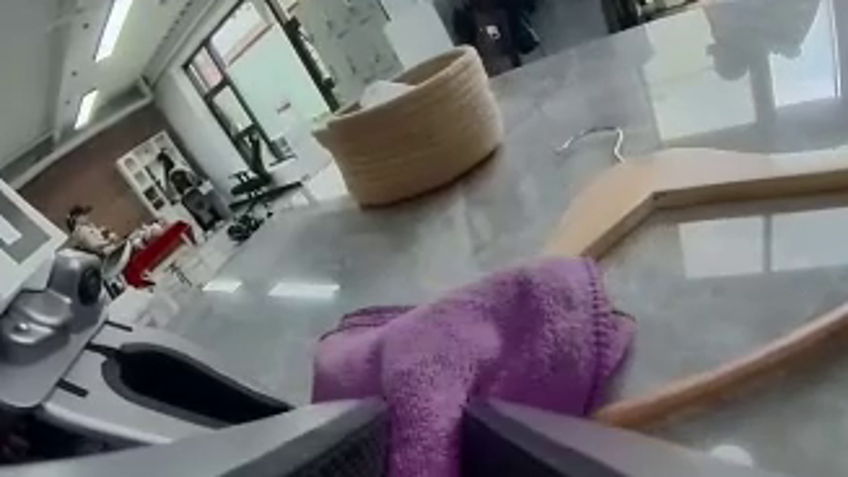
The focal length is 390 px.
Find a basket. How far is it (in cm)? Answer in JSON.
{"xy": [413, 130], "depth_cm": 31.7}
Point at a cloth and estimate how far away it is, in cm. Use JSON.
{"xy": [457, 379], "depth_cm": 10.2}
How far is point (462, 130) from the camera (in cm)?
32.3
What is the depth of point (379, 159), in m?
0.34
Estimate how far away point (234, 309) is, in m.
0.35
